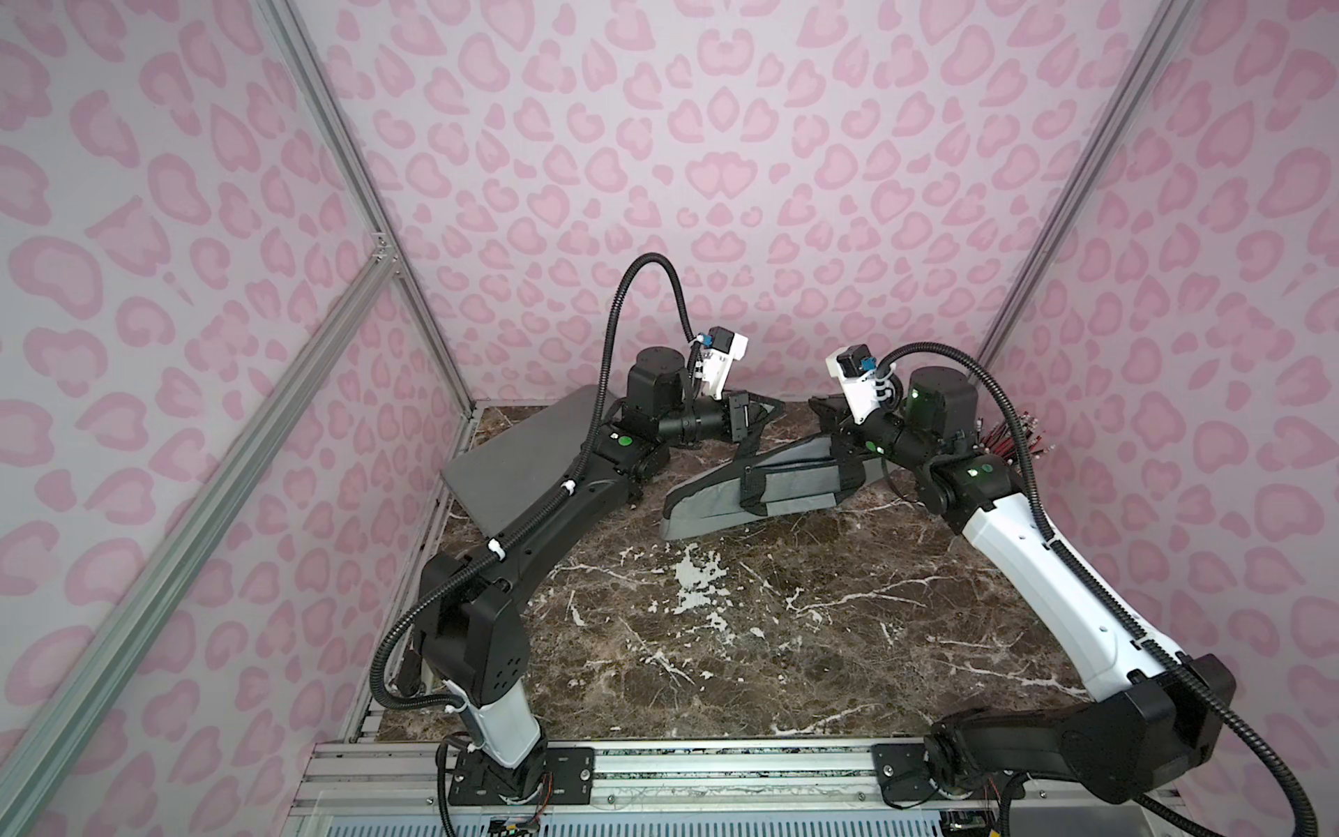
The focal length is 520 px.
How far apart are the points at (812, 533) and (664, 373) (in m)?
0.562
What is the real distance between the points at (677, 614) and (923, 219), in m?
0.834
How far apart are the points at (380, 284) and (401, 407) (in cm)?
24.6
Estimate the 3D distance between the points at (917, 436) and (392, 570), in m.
0.948
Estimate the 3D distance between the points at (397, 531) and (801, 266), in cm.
94.1
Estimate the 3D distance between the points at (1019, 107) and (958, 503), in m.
0.683
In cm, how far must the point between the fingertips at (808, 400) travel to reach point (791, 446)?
7.0
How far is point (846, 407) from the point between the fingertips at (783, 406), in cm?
9.6
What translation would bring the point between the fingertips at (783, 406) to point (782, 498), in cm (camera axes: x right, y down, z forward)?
1.0, 13.3, 6.5
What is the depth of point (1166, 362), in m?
0.765
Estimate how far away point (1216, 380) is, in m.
0.689
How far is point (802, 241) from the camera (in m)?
0.981
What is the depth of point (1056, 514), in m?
0.990
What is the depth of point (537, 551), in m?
0.495
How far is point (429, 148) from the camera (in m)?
0.846
